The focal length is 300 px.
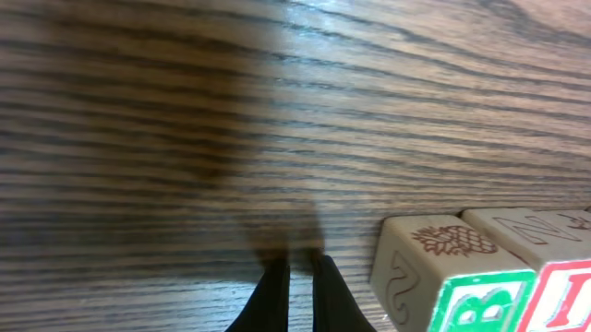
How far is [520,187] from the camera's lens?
0.11 meters

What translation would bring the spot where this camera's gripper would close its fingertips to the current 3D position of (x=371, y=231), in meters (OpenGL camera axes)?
(0.026, 0.012, -0.004)

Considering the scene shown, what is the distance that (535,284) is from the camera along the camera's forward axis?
80mm

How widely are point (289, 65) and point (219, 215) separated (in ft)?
0.15

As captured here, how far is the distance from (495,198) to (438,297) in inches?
2.07

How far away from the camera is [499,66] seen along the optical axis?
8.9cm

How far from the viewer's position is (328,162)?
0.286ft

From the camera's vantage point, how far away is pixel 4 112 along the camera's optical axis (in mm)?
66

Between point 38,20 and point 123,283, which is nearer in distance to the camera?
point 38,20

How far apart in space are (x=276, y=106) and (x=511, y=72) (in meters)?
0.07

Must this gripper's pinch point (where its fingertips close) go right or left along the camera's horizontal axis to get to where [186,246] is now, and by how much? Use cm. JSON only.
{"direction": "left", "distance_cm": 3.1}

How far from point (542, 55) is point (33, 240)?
15.3cm

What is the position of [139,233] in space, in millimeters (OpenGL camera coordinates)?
(-43, -18, -82)

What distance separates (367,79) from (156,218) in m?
0.07

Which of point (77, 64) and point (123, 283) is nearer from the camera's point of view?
point (77, 64)

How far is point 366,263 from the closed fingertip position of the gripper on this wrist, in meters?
0.03

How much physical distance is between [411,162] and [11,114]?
0.10m

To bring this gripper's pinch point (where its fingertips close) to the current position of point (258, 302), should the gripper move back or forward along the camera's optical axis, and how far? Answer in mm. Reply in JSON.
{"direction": "back", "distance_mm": 29}

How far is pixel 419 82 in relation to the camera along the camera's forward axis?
0.279ft

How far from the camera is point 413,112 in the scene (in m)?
0.09

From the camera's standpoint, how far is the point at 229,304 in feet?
0.32

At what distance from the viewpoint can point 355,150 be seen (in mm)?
88

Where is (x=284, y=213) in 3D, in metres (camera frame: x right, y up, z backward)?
(-0.004, -0.014, -0.090)

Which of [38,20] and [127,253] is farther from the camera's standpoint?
[127,253]

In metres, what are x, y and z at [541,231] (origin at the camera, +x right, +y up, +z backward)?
(0.079, -0.021, -0.095)
